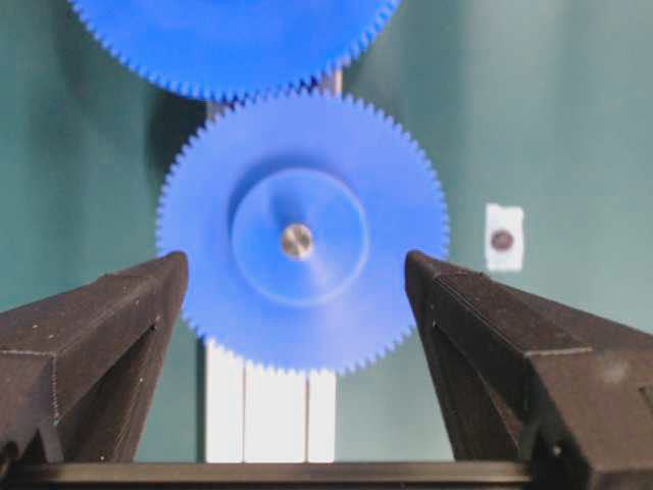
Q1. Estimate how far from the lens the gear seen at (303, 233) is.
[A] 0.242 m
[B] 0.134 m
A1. [A]

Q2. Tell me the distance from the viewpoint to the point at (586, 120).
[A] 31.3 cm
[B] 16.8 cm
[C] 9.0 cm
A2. [A]

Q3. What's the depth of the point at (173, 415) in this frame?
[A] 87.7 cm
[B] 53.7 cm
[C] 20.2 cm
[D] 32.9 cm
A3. [D]

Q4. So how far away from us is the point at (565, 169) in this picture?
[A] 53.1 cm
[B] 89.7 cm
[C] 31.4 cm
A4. [C]

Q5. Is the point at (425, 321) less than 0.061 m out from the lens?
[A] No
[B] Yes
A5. [A]

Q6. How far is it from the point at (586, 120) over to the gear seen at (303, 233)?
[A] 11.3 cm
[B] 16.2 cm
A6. [B]

